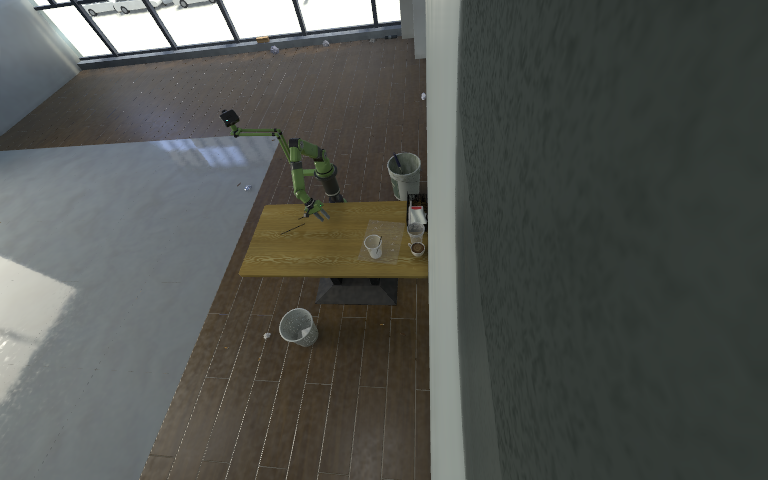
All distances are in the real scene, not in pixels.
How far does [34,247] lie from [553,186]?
5162 millimetres

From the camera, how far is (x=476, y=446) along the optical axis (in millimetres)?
1339

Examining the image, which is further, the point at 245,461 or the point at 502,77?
the point at 245,461

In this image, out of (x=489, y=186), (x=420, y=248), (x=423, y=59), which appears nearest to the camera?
(x=489, y=186)

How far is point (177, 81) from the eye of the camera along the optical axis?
5435mm

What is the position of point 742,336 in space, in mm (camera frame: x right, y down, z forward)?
(233, 63, 197)

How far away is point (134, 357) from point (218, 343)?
0.723m

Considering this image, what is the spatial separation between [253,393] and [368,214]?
1577 mm

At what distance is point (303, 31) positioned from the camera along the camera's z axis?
550.4cm

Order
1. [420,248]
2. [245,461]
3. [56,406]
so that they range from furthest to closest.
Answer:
[56,406], [245,461], [420,248]

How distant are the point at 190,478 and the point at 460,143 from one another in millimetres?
2770

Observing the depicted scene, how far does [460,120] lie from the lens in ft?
5.986

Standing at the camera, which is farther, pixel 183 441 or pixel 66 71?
pixel 66 71

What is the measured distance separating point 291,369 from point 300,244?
1.007 m

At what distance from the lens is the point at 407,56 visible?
16.074 feet

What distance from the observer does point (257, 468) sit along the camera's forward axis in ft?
6.504

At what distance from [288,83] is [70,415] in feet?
15.453

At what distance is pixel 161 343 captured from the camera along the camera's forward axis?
257.2 centimetres

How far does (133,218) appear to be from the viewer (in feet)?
11.515

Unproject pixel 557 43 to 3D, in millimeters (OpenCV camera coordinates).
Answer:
(268, -304, 470)

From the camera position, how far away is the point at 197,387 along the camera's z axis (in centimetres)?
232.6

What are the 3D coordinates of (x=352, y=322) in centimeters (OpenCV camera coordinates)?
(-25.6, 67.0, 246.7)

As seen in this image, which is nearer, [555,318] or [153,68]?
[555,318]
